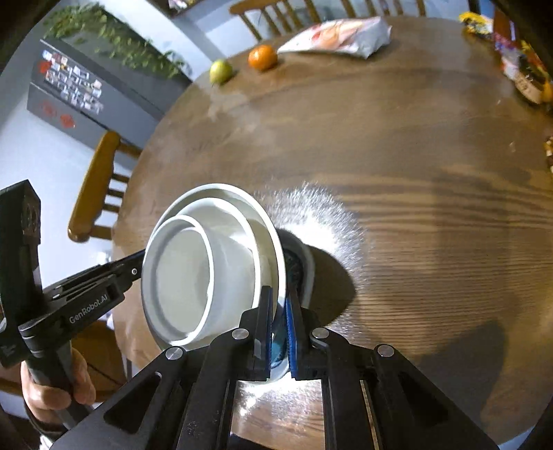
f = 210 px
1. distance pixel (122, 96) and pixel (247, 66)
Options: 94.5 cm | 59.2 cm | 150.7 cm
94.5 cm
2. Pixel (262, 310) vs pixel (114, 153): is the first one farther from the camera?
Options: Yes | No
No
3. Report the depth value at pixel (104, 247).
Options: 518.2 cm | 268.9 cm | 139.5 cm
139.5 cm
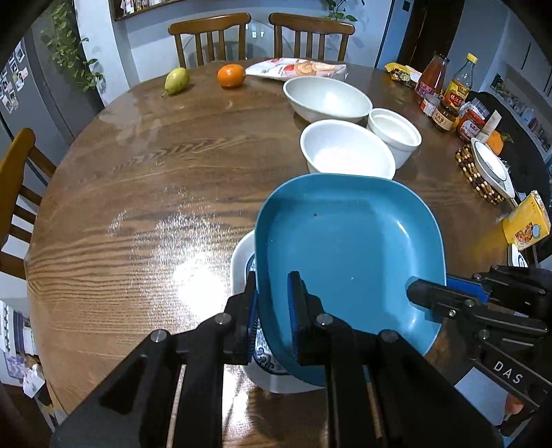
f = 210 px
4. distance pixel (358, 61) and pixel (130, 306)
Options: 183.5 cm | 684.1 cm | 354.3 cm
183.5 cm
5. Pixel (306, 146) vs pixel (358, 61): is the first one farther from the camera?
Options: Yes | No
No
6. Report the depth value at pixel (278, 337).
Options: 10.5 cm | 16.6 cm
10.5 cm
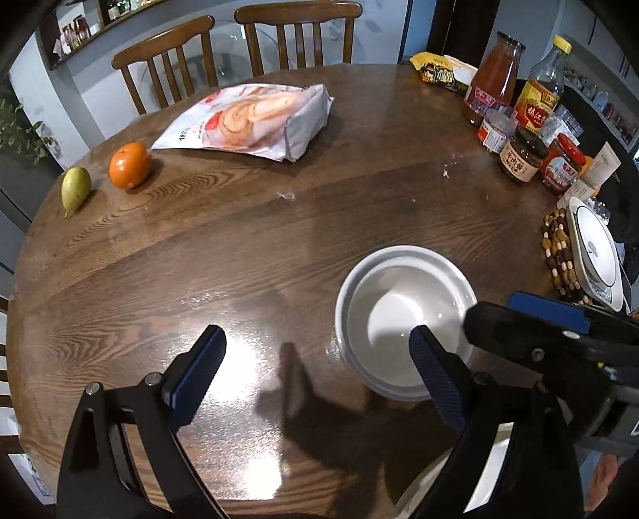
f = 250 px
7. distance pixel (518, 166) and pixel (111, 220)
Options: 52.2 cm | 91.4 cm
52.2 cm
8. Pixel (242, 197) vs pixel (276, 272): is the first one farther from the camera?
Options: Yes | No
Yes
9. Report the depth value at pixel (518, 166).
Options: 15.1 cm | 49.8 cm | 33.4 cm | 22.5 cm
22.5 cm
